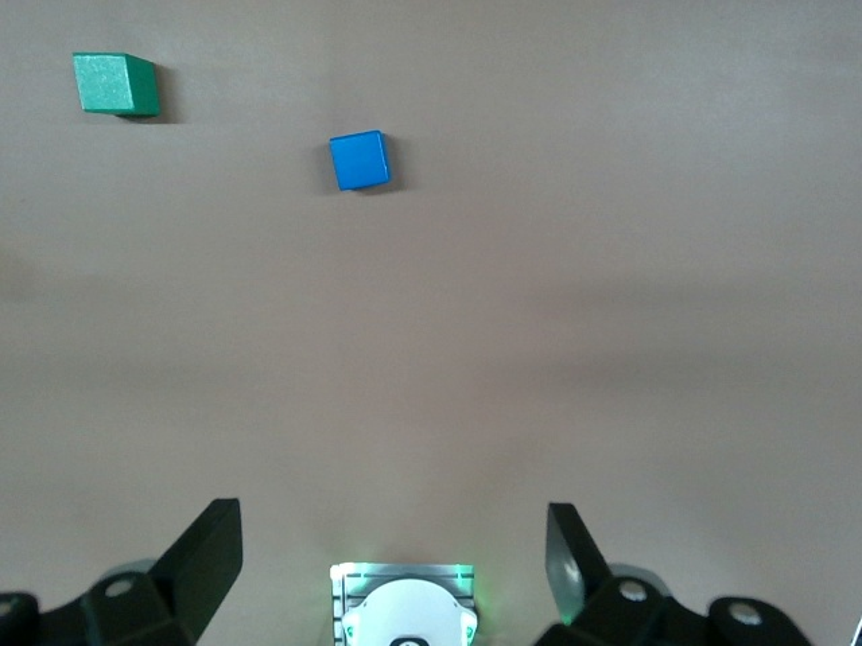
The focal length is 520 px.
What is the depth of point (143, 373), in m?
0.617
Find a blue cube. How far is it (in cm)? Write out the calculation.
Pixel: (360, 160)
Edge pixels: (355, 133), (365, 186)
Span in pixels = sqrt((365 - 355)^2 + (186 - 133)^2) = 54 px
True span: about 5.0 cm
Distance = focal length * true span / span in pixels = 520 * 5.0 / 54 = 48.1 cm
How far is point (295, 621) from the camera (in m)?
0.733
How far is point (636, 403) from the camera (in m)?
0.637
